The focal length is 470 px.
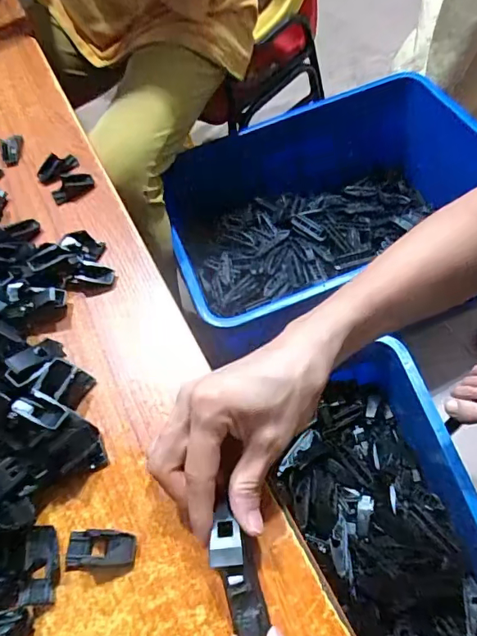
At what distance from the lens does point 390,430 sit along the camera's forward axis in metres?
0.668

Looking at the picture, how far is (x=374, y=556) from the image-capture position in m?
0.565

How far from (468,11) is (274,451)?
38.89 inches

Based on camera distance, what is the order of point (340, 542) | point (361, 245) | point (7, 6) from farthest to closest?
point (361, 245)
point (7, 6)
point (340, 542)

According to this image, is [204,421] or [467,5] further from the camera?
[467,5]

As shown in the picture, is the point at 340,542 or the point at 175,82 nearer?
the point at 340,542

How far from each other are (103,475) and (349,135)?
94.0cm

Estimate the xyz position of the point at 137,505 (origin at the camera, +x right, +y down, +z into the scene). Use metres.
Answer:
(-0.062, 0.116, 0.290)

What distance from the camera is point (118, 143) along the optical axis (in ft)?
2.167

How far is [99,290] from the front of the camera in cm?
37.9

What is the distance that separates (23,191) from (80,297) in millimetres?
158

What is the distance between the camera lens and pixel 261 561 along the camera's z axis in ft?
0.859

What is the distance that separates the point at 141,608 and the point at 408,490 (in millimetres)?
452

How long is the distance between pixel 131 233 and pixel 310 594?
1.003 feet

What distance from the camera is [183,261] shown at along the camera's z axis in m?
0.738

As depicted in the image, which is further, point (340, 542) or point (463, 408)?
point (340, 542)

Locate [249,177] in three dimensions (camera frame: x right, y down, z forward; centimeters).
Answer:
(2.4, -30.0, 100.4)

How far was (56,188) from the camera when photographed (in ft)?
1.470

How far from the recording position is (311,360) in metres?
0.264

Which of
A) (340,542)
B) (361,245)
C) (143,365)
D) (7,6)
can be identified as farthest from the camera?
(361,245)

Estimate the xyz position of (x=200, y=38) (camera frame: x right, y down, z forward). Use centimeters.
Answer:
(-5.9, -42.9, 72.3)

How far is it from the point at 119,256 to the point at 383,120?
0.846 m

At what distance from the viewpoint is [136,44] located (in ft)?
2.433
